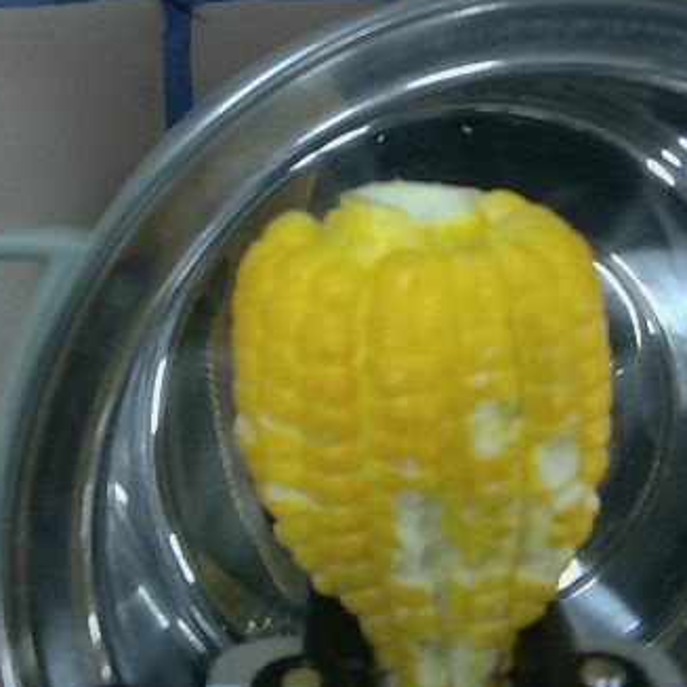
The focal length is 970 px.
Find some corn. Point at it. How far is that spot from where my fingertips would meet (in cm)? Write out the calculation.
Where the fingertips would meet: pixel (421, 597), depth ≈ 16.0 cm
Corn: pixel (421, 360), depth ≈ 12.1 cm
Ahead = object depth - fingertip depth = 12.1 - 16.0 = -3.9 cm
Right of the fingertips ≈ -0.3 cm
Down from the fingertips ≈ -4.4 cm
Distance = √(ahead² + right² + down²) = √((-3.9)² + (-0.3)² + (-4.4)²) = 5.9 cm
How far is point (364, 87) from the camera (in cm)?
19.7
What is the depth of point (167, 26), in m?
0.311
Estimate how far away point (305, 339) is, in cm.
12.6
